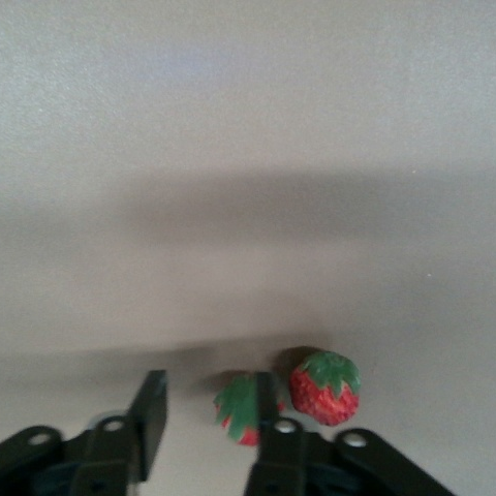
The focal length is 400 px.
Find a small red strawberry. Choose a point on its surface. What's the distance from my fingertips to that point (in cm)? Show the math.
Where the fingertips would meet: pixel (212, 395), depth ≈ 16.4 cm
Small red strawberry: pixel (324, 384), depth ≈ 17.2 cm
Ahead = object depth - fingertip depth = 17.2 - 16.4 = 0.8 cm
Right of the fingertips ≈ 4.8 cm
Down from the fingertips ≈ -0.1 cm
Total distance = sqrt(ahead^2 + right^2 + down^2) = sqrt(0.8^2 + 4.8^2 + (-0.1)^2) = 4.9 cm
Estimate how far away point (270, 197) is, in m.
0.171
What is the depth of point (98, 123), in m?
0.156
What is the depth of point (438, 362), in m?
0.203
